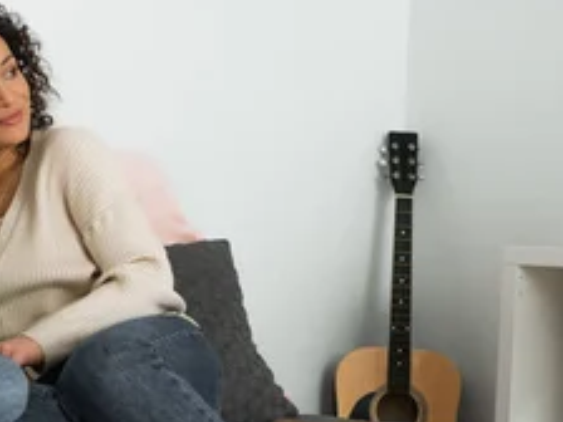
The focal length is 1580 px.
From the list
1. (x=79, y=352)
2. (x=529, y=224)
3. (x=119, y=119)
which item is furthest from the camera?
(x=529, y=224)

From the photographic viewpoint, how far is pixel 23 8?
8.12ft

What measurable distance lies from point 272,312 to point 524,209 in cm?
55

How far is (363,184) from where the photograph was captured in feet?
10.8

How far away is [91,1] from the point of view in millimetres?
2609

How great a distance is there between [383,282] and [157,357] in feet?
5.29

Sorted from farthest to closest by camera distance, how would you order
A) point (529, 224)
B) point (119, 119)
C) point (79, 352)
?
point (529, 224) > point (119, 119) > point (79, 352)

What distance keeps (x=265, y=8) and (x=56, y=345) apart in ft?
4.30

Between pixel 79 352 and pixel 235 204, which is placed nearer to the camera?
pixel 79 352

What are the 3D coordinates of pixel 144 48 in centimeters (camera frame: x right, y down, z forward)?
(-24, -28, 274)

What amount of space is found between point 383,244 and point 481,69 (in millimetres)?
432

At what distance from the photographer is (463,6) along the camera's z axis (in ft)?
10.7

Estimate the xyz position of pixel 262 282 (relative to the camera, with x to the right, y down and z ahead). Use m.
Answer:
(-0.04, 0.14, 3.03)

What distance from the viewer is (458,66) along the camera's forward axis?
10.7ft

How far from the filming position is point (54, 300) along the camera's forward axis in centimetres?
199

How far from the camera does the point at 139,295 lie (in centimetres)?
193

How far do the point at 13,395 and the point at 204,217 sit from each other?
1.26 m

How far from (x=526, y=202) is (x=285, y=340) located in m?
0.55

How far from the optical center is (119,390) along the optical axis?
5.73ft

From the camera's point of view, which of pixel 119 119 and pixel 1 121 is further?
pixel 119 119

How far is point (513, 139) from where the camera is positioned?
3175 millimetres

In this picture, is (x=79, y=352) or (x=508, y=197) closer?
(x=79, y=352)

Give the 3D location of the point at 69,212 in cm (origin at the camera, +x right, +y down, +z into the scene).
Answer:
(-27, 0, 200)
